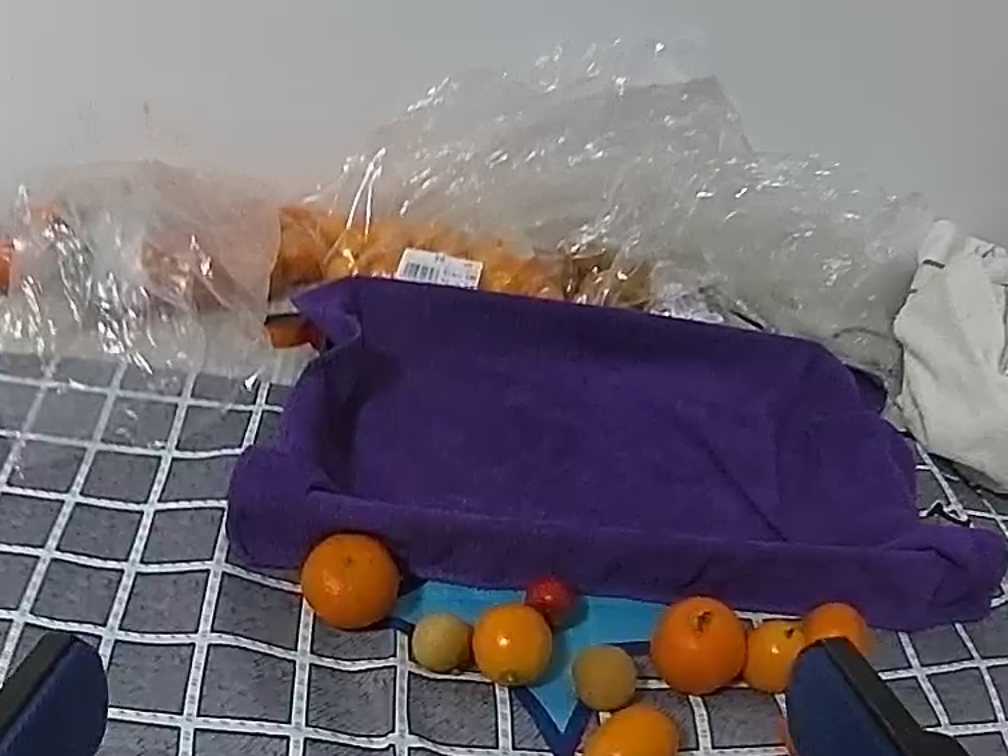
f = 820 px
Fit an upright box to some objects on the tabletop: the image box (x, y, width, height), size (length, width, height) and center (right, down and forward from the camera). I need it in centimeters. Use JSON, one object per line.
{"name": "orange fruit", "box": [472, 603, 81, 84], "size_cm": [3.1, 2.4, 2.2], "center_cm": [0.3, 11.2, 32.4]}
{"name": "orange fruit", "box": [649, 597, 98, 99], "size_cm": [3.8, 2.8, 3.0], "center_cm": [8.4, 11.7, 33.2]}
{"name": "orange fruit", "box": [301, 533, 99, 96], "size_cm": [3.9, 2.9, 2.6], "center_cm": [-6.4, 8.8, 33.6]}

